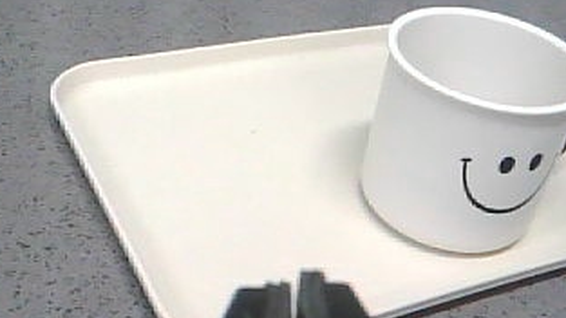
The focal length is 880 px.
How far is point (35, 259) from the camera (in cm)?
37.5
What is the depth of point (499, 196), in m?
0.388
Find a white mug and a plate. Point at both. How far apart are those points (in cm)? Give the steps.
White mug: at (478, 82), depth ≈ 44.7 cm
Plate: at (221, 150), depth ≈ 45.5 cm
Difference across the image ≈ 13.5 cm
Depth difference = 45.5 - 44.7 = 0.8 cm
Total distance = √(difference across the image² + depth difference²) = √(13.5² + 0.8²) = 13.5 cm
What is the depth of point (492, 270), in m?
0.409
